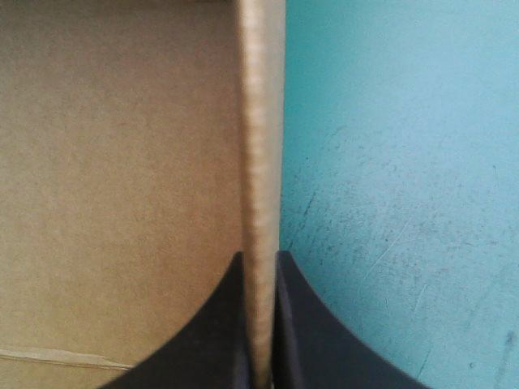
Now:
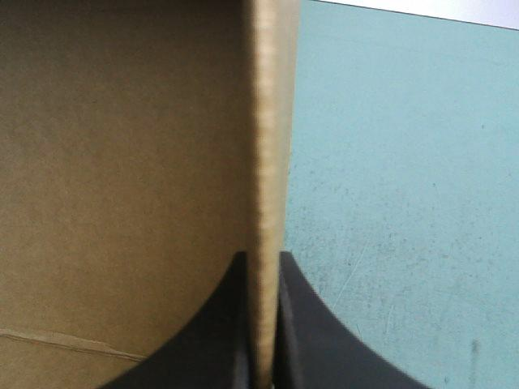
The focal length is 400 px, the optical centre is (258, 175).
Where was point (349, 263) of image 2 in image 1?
[387, 239]
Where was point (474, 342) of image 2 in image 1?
[510, 334]
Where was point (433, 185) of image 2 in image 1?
[493, 167]
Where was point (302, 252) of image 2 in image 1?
[341, 224]
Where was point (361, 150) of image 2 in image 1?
[417, 126]
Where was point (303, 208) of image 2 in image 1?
[347, 182]
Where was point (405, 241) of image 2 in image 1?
[450, 223]
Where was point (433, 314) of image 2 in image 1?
[469, 299]
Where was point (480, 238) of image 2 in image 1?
out of view
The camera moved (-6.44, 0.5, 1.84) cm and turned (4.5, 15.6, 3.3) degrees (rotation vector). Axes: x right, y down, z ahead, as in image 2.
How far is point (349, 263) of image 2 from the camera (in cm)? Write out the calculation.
Match in image 1: (387, 239)
Lens distortion: small
With the camera's turn undone = (387, 239) rotated by (-4.5, -15.6, -3.3) degrees = (279, 264)
Shift in x = 279 − 349 = -70 px
Pixels from centre = 279 − 258 = 21 px
Depth = (focal length × move right − pixels from centre × move ahead) / shift = (400 × (-6.44) − 21 × 1.84) / (-70) = (-2576 − 38.64) / (-70) = -2614.64 / (-70) = 37.4 cm
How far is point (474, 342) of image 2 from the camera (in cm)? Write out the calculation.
Match in image 1: (510, 334)
Lens distortion: small
With the camera's turn undone = (510, 334) rotated by (-4.5, -15.6, -3.3) degrees = (391, 339)
Shift in x = 391 − 474 = -83 px
Pixels from centre = 391 − 258 = 133 px
Depth = (focal length × move right − pixels from centre × move ahead) / shift = (400 × (-6.44) − 133 × 1.84) / (-83) = (-2576 − 244.72) / (-83) = -2820.72 / (-83) = 34.0 cm
